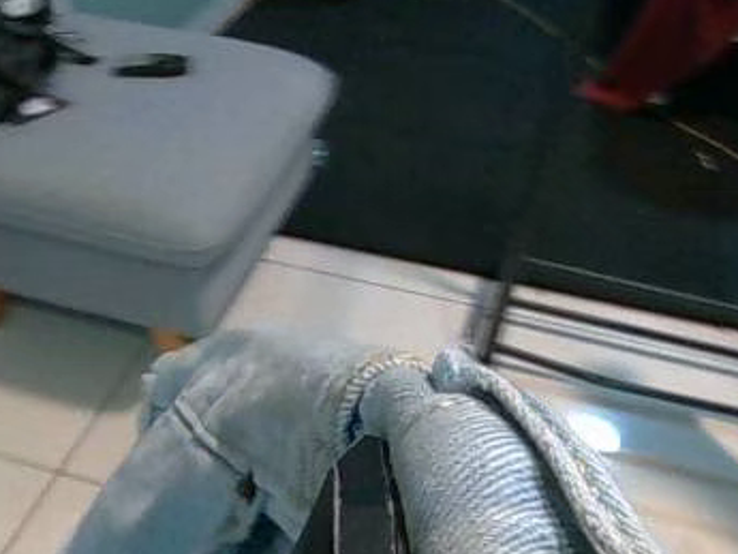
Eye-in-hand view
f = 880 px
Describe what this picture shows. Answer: A gripper is holding light blue denim-like fabric above a pale tiled floor, with a grey padded ottoman on the left and a dark mat or rug behind.
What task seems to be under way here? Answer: Picking up or moving clothing
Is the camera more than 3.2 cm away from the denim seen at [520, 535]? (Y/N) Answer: Y
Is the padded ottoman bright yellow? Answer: No, it's grey.
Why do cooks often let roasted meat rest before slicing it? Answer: Resting helps the meat hold on to its juices when it is cut.
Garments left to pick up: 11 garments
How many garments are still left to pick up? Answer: 11 garments
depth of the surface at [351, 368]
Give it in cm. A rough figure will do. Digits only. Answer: 13
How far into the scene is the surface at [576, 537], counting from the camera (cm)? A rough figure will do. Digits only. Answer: 7
